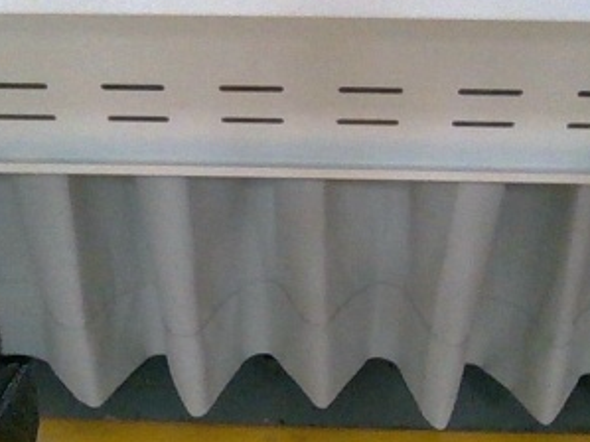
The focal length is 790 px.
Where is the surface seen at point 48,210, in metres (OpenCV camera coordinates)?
(-0.215, -0.009, 0.679)

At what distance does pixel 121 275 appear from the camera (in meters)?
0.780

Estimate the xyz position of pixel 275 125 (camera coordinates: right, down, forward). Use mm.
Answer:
(-16, -76, 623)

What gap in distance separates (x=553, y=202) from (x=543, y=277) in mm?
92

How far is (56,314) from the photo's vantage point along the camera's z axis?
29.60 inches

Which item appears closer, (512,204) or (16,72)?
(16,72)

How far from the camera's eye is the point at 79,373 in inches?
31.21

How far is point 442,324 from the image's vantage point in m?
0.744

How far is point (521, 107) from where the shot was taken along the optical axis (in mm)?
599

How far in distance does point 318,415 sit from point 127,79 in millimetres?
428

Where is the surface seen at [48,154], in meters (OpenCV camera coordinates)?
(-0.204, -0.055, 0.645)

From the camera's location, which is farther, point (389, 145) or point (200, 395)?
point (200, 395)

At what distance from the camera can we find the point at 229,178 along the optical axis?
70.9 centimetres

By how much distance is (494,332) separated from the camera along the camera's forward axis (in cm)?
83.2

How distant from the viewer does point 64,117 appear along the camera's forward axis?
0.617m

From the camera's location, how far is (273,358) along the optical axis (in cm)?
85.8

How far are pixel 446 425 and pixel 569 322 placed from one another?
6.65 inches

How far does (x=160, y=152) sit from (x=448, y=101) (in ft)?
0.774

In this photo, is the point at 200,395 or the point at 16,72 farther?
the point at 200,395

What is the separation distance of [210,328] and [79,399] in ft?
0.534

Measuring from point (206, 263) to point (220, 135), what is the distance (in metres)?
0.154
